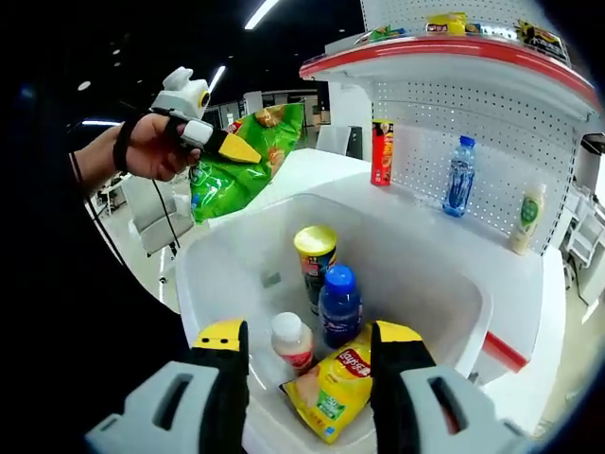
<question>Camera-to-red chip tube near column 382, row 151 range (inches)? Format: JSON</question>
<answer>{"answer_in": 21.2}</answer>
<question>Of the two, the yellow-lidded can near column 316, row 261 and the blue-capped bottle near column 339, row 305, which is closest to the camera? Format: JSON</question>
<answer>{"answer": "blue-capped bottle"}</answer>
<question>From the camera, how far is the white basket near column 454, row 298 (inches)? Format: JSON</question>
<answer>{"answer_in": 8.1}</answer>
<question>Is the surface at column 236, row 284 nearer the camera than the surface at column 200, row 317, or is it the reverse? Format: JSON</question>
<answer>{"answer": "surface at column 200, row 317"}</answer>
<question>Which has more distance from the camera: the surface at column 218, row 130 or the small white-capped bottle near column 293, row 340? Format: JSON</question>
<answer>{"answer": "small white-capped bottle near column 293, row 340"}</answer>
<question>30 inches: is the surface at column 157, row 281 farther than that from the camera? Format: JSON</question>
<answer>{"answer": true}</answer>
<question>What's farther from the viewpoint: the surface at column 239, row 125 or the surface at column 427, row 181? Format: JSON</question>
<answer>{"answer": "surface at column 427, row 181"}</answer>
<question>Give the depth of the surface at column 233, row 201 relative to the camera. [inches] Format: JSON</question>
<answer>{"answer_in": 8.5}</answer>
